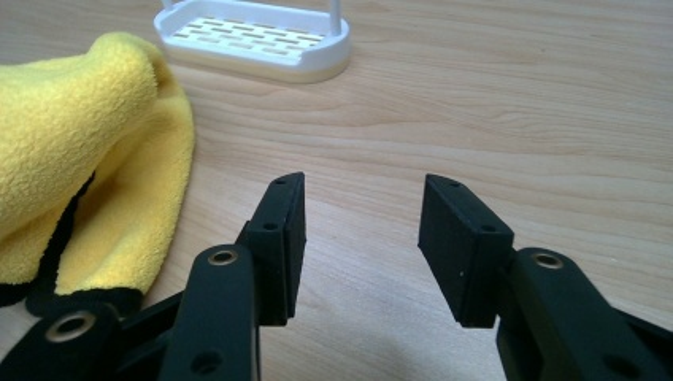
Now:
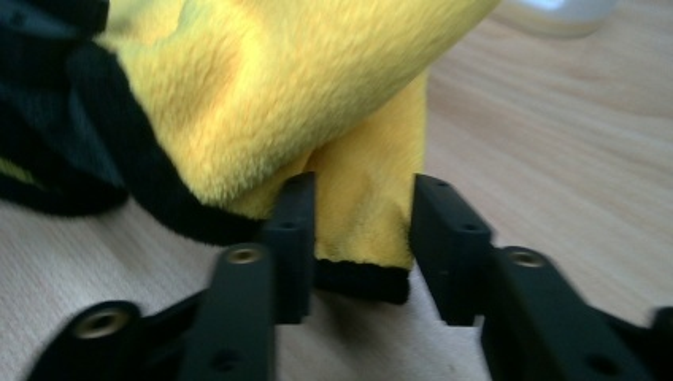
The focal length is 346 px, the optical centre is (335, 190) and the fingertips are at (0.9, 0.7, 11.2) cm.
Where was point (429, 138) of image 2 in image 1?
[195, 187]
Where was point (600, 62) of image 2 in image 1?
[342, 94]
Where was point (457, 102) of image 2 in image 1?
[226, 151]
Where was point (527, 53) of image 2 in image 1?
[287, 100]
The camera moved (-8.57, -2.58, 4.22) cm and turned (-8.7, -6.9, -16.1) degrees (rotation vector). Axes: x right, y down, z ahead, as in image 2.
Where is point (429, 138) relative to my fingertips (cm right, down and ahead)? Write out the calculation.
Same point in image 1: (195, 187)
Lens distortion: small
Corrected for the turn = (195, 187) rotated by (8.7, 6.9, 16.1) degrees = (252, 103)
Shift in x = 252 - 429 = -177 px
Pixels from centre = 252 - 335 = -83 px
Depth = (focal length · move right - pixels from centre · move ahead) / shift = (346 · (-8.57) - (-83) · 4.22) / (-177) = (-2965.22 - (-350.26)) / (-177) = -2614.96 / (-177) = 14.8 cm
Right of the camera = (x - centre x) · depth / focal length = (429 - 335) · 14.8 / 346 = 4.0 cm
Down from the camera = (y - centre y) · depth / focal length = (138 - 190) · 14.8 / 346 = -2.2 cm
From the fingertips = (right, down, depth) - fingertips = (4.0, -2.2, 14.8) - (0.9, 0.7, 11.2) = (3.1, -2.9, 3.6) cm
Would the fingertips close on that exact spot? no
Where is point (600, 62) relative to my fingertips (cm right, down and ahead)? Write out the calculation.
Same point in image 1: (342, 94)
Lens distortion: small
Corrected for the turn = (342, 94) rotated by (8.7, 6.9, 16.1) degrees = (421, 46)
Shift in x = 421 - 600 = -179 px
Pixels from centre = 421 - 335 = 86 px
Depth = (focal length · move right - pixels from centre · move ahead) / shift = (346 · (-8.57) - 86 · 4.22) / (-179) = (-2965.22 - 362.92) / (-179) = -3328.14 / (-179) = 18.6 cm
Right of the camera ≈ 14.4 cm
Down from the camera ≈ -6.9 cm
From the fingertips = (right, down, depth) - fingertips = (14.4, -6.9, 18.6) - (0.9, 0.7, 11.2) = (13.5, -7.6, 7.4) cm
Would the fingertips close on that exact spot? no
